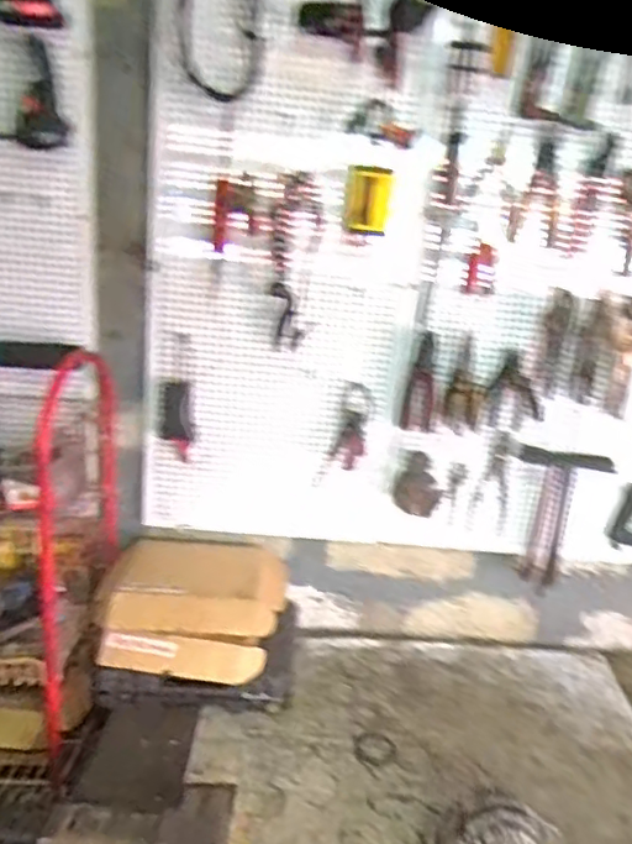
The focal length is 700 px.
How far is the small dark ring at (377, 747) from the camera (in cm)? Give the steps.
Edges: (352, 749), (397, 749)
True size across the line of sight ≈ 8.4 cm
Size in pixels = 397 - 352 = 45 px
Distance from the camera = focal length * true size / size in pixels = 700 * 8.4 / 45 = 130.7 cm
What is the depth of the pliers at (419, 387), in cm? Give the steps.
Edges: (428, 330), (413, 430)
True size across the line of sight ≈ 20.8 cm
Size in pixels = sqrt((428 - 413)^2 + (430 - 330)^2) = 101 px
Distance from the camera = focal length * true size / size in pixels = 700 * 20.8 / 101 = 144.2 cm
